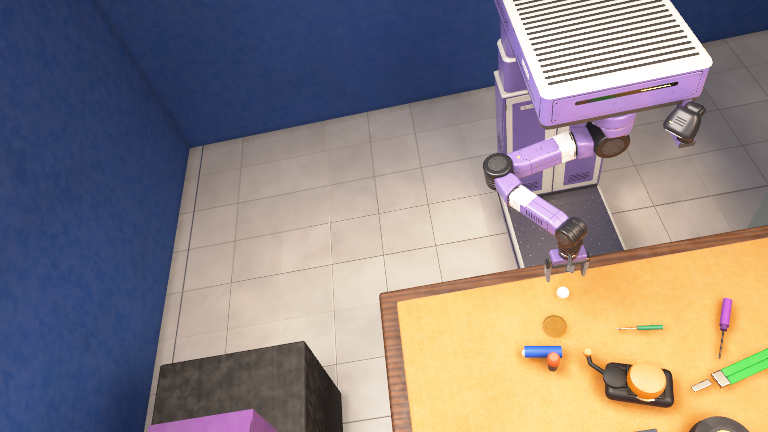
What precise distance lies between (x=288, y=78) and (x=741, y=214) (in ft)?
8.915

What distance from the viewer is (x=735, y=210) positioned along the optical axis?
117.13 inches

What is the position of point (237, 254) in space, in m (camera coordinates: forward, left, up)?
(3.407, 0.878, -0.231)

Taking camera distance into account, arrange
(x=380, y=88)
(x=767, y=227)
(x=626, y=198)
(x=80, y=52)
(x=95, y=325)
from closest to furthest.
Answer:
(x=767, y=227), (x=95, y=325), (x=80, y=52), (x=626, y=198), (x=380, y=88)

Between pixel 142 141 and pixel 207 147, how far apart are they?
2.194 feet

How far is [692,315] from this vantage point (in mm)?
1933

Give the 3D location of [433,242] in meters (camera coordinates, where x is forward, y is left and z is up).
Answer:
(3.201, -0.279, -0.149)

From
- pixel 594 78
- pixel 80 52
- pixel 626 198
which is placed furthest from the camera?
pixel 626 198

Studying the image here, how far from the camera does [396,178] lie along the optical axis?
353.3cm

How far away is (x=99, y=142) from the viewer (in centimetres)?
293.3

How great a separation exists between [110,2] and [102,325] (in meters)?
1.768

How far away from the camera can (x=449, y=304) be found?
2.124m

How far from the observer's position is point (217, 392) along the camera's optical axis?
2224mm

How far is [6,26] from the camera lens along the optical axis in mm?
2401

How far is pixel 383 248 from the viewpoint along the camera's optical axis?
323.9 centimetres

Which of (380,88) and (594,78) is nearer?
(594,78)

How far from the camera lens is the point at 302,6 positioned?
128.65 inches

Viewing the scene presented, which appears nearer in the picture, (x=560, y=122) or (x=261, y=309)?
(x=560, y=122)

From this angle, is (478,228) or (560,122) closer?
(560,122)

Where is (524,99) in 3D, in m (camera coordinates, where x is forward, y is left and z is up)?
(2.451, -0.606, 0.503)

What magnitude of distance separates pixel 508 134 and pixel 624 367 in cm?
118.6

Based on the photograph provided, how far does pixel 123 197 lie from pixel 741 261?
288.2 cm

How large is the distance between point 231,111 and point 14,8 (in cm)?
148.8
